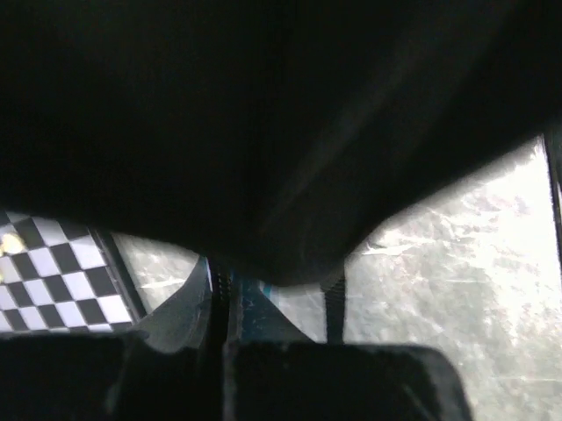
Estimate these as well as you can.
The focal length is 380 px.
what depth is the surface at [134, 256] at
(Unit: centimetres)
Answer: ~40.9 centimetres
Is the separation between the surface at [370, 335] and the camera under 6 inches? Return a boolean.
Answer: false
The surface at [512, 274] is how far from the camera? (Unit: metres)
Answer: ~0.318 metres
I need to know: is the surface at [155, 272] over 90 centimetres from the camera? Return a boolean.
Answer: false
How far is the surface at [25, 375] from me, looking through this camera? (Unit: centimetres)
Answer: ~3.0 centimetres
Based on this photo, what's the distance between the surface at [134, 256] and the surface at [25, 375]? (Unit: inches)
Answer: ~16.0 inches
